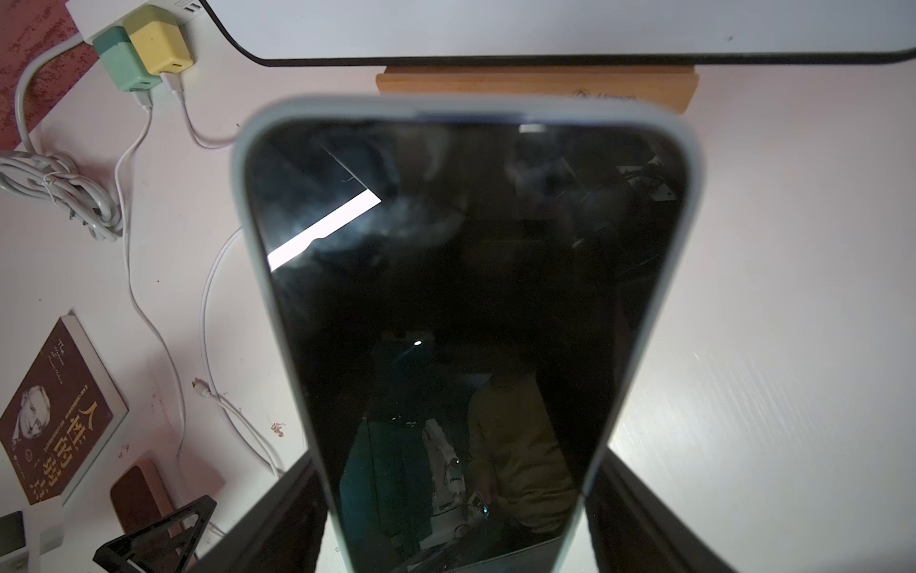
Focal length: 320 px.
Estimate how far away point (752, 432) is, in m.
0.21
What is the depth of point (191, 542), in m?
0.29
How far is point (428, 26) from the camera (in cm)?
19.7
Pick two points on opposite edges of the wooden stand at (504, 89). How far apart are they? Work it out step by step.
Physical span ~ 18.9 cm
Endpoints: (379, 89), (695, 89)
Span in the image = 695 - 379 = 316 px
